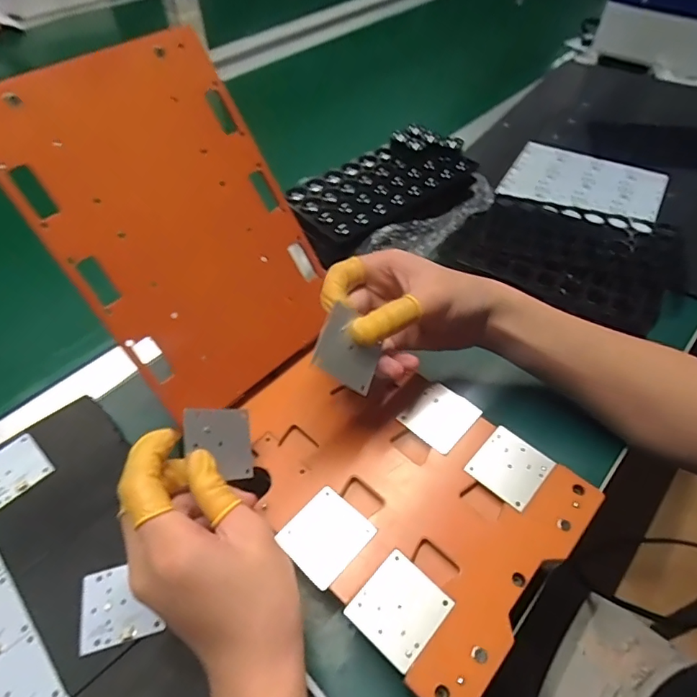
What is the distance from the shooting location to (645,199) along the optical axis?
1.880 ft

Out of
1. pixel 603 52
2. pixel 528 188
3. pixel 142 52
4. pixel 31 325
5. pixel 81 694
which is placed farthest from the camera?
pixel 603 52

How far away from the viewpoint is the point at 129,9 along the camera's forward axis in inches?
41.66

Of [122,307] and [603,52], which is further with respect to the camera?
[603,52]

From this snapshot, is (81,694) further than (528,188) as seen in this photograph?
No

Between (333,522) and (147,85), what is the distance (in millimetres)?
305

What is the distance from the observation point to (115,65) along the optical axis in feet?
0.990

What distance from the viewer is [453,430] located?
350 millimetres

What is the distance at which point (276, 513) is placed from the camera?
31.4cm

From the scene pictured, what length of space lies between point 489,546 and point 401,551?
55 mm

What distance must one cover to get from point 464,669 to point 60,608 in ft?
0.787

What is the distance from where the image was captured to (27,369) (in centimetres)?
41.4

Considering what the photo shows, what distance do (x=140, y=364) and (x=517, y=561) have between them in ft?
0.884

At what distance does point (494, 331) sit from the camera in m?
0.354

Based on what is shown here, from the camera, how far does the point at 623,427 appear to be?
359 millimetres

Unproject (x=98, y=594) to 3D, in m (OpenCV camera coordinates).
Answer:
(-0.154, 0.152, 0.298)

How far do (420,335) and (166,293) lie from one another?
181 millimetres

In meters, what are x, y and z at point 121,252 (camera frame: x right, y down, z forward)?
(-0.144, -0.061, 0.307)

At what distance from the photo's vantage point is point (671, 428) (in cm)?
34.6

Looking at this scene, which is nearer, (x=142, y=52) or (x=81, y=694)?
(x=81, y=694)

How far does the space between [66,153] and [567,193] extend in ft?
1.735

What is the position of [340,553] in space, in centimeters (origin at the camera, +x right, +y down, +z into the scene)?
(-0.5, 12.6, 29.7)

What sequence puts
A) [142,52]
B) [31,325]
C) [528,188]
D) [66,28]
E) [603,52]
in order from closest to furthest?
[142,52]
[31,325]
[528,188]
[603,52]
[66,28]
